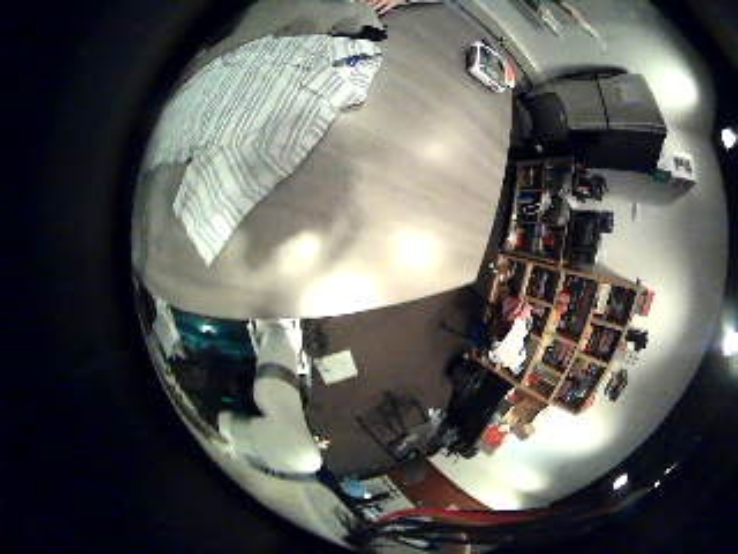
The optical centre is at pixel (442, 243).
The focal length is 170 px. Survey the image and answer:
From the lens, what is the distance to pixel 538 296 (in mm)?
1715

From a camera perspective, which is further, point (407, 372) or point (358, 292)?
point (407, 372)

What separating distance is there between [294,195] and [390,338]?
1.383 metres

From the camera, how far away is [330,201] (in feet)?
0.892

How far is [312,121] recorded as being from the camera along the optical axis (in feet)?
0.705

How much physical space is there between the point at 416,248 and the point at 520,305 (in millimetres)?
1237

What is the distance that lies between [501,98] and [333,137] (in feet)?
2.096

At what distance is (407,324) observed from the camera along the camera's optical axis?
4.540ft

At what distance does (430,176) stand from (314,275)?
32.6 cm

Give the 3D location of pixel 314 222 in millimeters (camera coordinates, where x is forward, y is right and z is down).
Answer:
(259, -224, -37)

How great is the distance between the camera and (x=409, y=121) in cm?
33.4

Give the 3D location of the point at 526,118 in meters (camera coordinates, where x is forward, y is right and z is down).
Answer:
(1.236, 0.754, -1.118)

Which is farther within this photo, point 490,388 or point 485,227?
point 490,388

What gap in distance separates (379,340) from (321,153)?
4.548ft

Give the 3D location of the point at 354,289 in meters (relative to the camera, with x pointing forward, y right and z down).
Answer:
(0.323, -0.181, 0.093)

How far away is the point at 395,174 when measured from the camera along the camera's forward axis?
1.118ft

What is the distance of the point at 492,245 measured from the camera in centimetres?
202.3

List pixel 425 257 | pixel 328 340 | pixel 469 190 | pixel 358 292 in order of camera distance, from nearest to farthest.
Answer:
pixel 358 292
pixel 425 257
pixel 469 190
pixel 328 340

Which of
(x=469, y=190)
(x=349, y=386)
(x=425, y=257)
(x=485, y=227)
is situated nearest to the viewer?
(x=425, y=257)

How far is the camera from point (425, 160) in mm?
380

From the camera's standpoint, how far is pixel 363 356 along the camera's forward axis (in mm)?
1147

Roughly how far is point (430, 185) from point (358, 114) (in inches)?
8.71

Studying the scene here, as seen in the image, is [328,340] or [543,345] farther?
[543,345]
